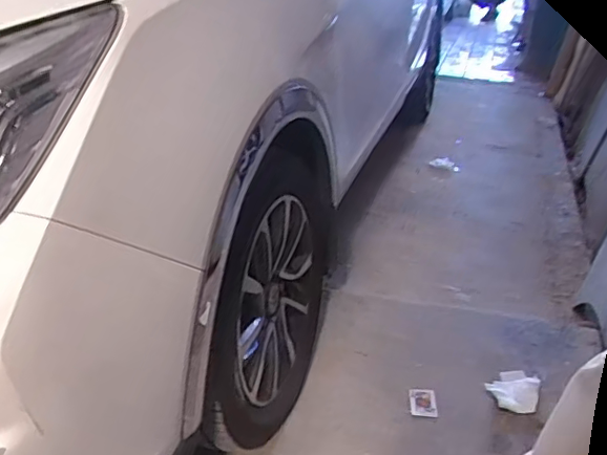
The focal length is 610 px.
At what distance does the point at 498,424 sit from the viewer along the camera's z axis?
106.3 centimetres

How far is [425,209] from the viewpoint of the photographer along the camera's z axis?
1.679 meters

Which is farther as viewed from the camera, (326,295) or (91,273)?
(326,295)

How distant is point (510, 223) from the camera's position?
1.514 meters

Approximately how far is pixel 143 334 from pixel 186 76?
27.72 inches

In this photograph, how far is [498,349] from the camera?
1.180 meters

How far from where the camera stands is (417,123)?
2095 millimetres

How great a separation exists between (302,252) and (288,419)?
32.5 centimetres

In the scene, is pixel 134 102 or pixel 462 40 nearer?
pixel 134 102

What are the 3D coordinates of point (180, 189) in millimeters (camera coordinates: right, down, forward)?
(-354, -110, 1759)

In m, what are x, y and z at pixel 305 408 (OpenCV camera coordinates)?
(0.003, 0.354, 1.198)

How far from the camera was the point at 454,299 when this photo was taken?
141.1 centimetres

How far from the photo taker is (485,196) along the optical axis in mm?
1599

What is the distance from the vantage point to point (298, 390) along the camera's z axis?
1217 millimetres

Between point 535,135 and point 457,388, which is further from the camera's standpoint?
point 535,135

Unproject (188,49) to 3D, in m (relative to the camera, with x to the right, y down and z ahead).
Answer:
(-0.220, -0.340, 1.173)

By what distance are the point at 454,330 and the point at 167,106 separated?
814 mm

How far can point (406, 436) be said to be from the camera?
1.105 meters

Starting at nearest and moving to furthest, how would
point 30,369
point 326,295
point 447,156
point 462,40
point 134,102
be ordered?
point 30,369 → point 134,102 → point 326,295 → point 447,156 → point 462,40

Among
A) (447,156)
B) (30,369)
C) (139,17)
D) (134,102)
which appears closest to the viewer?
(30,369)

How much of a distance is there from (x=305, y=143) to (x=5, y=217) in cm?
62.5

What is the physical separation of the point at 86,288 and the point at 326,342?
75.2 centimetres

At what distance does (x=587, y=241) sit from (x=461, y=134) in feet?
1.506
